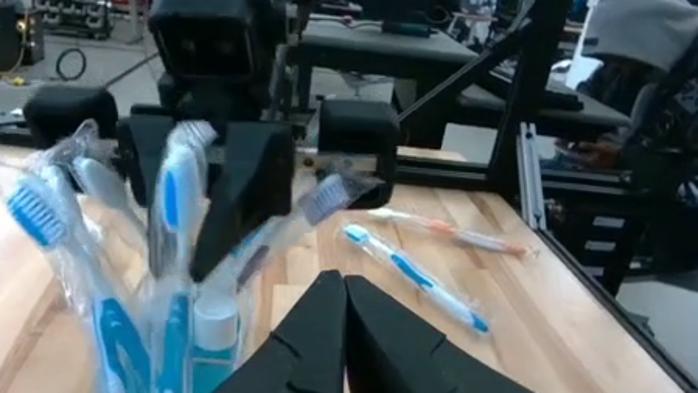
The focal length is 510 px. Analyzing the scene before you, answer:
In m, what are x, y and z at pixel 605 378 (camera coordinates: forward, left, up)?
(0.410, -0.199, -0.142)

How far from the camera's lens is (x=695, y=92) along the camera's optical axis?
0.773 metres

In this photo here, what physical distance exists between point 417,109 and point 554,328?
0.344 meters

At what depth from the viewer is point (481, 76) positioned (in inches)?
27.24

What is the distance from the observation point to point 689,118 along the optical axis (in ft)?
2.494

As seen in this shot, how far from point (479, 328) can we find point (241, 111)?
28.5 centimetres

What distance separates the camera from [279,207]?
25.3 cm

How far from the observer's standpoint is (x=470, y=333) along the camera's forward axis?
435 millimetres

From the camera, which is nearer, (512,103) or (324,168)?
(324,168)

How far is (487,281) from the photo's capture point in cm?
51.9

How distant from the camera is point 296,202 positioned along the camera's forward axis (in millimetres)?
261

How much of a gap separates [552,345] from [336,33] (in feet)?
2.799

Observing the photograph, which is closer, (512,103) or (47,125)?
(47,125)

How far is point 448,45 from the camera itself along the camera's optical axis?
3.808 ft

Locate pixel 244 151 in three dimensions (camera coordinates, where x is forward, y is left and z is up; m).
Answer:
(0.227, 0.048, 0.021)

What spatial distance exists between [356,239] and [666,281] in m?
1.379

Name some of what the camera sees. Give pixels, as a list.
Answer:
- hooded person (681, 93)
